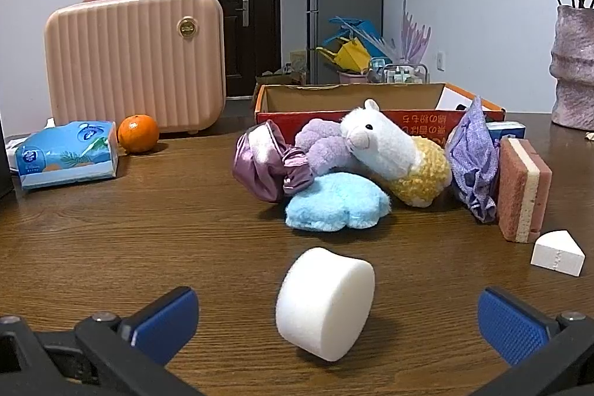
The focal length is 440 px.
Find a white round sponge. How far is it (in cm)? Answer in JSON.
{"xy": [326, 302], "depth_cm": 21.7}
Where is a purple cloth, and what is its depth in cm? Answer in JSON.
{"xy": [473, 160], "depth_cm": 41.8}
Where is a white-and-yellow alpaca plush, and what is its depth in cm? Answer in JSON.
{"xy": [392, 154], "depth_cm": 40.7}
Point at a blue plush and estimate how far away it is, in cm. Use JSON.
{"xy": [338, 201], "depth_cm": 37.8}
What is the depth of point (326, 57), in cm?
296.9
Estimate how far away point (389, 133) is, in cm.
41.0
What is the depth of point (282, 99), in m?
0.74
